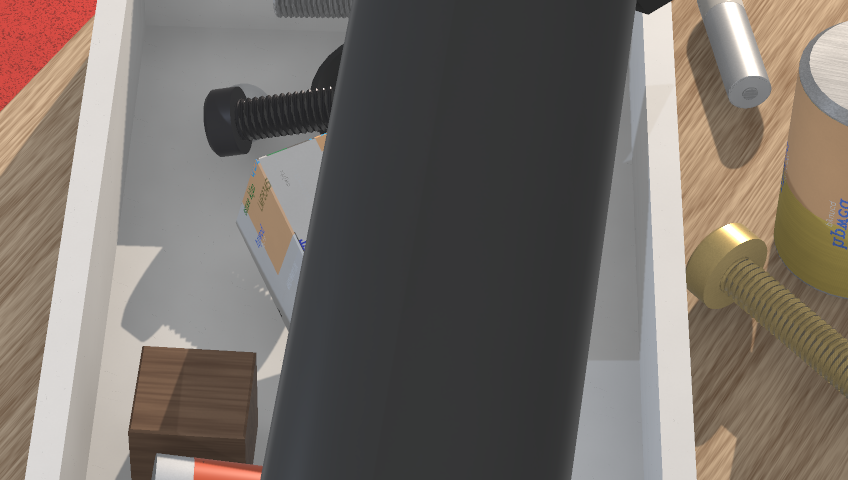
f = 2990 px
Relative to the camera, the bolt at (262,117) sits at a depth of 1.3m.
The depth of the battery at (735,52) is 1.4m.
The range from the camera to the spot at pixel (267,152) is 1.4m.
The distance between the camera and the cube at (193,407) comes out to 1.2m.
